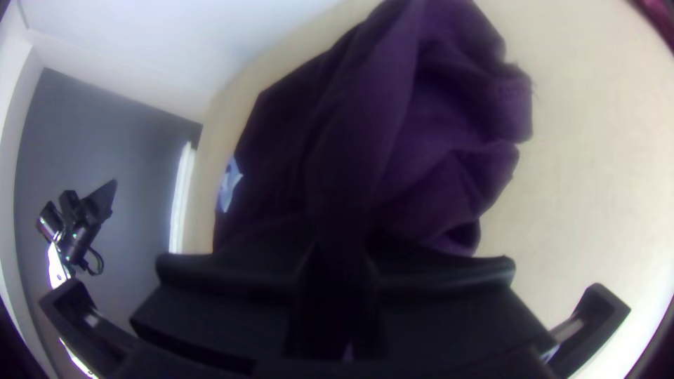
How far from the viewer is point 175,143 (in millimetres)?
1314

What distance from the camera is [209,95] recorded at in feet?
3.138

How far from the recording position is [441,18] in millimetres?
134

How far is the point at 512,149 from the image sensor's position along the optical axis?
0.376 ft

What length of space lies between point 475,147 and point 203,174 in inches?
23.58

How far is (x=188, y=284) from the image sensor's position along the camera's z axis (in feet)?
0.125

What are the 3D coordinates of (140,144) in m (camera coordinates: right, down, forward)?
(-1.226, -0.105, 1.129)

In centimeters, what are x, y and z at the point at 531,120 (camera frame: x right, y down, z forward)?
(12.0, -2.5, 11.2)

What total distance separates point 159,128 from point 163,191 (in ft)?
1.431

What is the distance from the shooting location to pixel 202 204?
1.638ft

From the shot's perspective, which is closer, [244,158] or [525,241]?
[525,241]

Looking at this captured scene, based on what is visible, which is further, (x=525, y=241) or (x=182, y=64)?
(x=182, y=64)

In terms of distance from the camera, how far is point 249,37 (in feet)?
1.852

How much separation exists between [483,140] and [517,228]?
0.189ft

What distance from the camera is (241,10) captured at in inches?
18.25

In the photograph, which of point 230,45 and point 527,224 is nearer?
point 527,224

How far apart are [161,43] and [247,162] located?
28.11 inches
